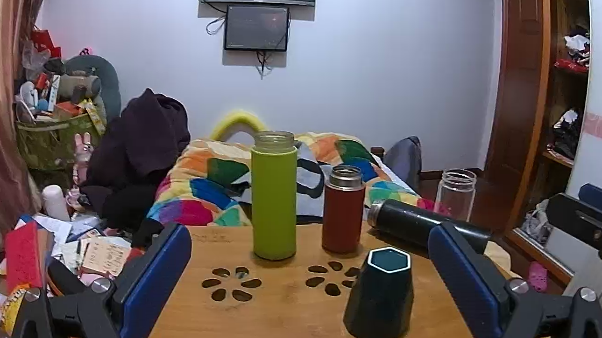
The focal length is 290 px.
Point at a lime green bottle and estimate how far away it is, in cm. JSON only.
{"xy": [272, 152], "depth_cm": 35.6}
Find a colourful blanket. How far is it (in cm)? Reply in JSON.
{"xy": [197, 192], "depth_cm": 77.8}
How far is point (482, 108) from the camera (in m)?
2.30
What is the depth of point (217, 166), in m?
0.91
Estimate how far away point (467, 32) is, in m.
2.06
